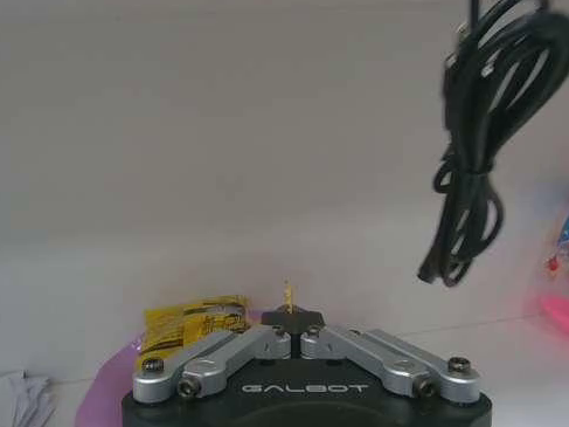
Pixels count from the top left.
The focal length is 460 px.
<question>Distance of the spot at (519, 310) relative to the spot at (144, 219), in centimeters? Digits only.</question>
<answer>43.8</answer>
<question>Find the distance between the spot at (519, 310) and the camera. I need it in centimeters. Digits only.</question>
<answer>54.4</answer>
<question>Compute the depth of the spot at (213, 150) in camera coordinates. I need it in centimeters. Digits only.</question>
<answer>43.8</answer>
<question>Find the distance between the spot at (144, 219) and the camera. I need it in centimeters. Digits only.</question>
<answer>44.6</answer>
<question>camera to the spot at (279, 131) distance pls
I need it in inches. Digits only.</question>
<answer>17.5</answer>
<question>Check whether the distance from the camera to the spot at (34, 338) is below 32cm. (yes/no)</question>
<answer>No</answer>
